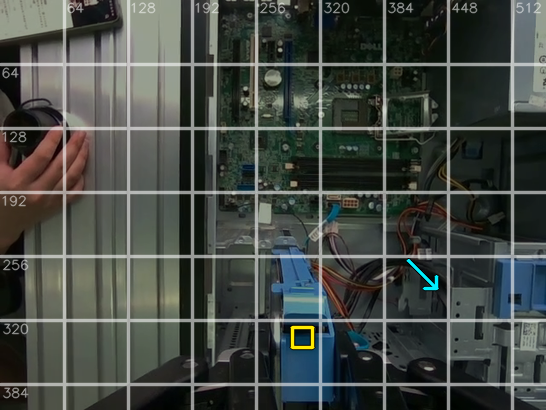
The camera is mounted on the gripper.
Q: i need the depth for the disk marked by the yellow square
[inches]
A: 5.3 inches, roughly.
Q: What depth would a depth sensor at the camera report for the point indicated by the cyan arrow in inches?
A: It's about 12.9 inches away.
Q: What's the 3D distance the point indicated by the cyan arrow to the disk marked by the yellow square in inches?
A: Around 9.7 inches, point to point.
